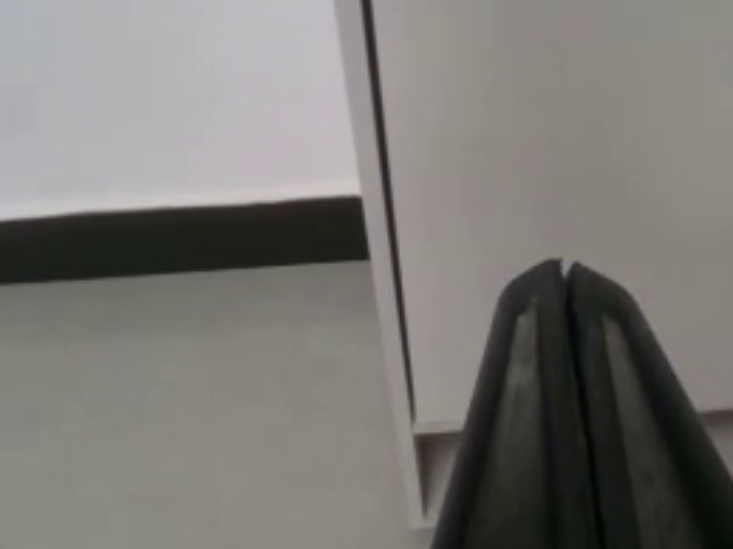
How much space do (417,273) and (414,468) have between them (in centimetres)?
19.0

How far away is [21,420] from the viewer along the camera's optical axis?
767mm

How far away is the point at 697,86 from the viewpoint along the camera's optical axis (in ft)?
1.24

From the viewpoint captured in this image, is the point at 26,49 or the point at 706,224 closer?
the point at 706,224

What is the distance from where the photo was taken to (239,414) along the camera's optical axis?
0.75m

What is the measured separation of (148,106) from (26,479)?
30.0 centimetres

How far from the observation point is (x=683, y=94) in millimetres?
379

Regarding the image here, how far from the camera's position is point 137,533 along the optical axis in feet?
2.30

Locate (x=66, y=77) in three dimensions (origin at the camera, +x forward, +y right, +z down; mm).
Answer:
(712, -215, -142)

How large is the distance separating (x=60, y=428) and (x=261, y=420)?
158 millimetres

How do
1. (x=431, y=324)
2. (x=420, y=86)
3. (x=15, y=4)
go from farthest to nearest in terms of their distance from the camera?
(x=15, y=4)
(x=431, y=324)
(x=420, y=86)

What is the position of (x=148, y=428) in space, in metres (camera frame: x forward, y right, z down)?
(0.752, -0.171, 0.123)

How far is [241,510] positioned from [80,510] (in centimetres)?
12.1

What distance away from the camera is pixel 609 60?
1.207ft

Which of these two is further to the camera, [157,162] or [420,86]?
[157,162]

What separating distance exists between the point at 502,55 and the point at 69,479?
0.52 m

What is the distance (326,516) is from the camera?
27.29 inches

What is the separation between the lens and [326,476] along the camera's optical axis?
0.71m

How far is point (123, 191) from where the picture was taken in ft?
2.57

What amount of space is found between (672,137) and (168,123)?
0.45 meters

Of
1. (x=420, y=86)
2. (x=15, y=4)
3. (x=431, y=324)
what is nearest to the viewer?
(x=420, y=86)

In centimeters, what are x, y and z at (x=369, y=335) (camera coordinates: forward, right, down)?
(78.1, 0.4, 5.2)
